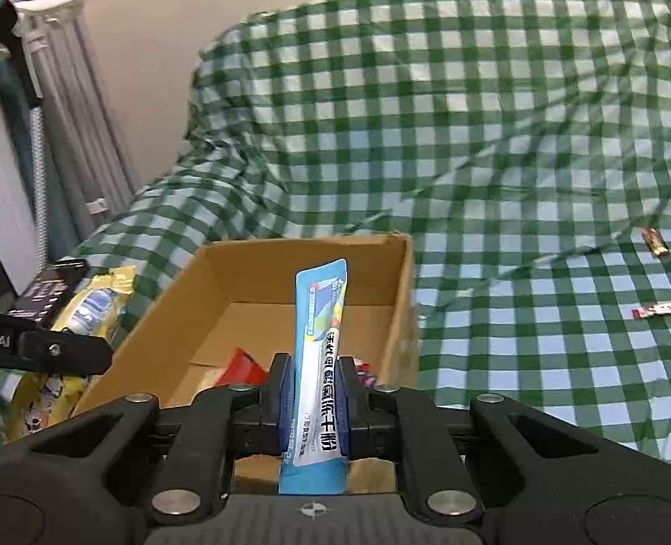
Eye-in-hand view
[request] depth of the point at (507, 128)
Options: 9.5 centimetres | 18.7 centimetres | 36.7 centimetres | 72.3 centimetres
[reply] 72.3 centimetres
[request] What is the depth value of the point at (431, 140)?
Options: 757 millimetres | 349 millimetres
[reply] 757 millimetres
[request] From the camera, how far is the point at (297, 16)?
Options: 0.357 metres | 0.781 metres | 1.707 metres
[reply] 0.781 metres
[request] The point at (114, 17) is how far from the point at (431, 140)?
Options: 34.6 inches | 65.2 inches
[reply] 34.6 inches
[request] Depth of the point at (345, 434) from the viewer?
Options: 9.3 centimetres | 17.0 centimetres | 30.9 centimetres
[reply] 9.3 centimetres
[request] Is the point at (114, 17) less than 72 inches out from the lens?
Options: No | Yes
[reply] Yes
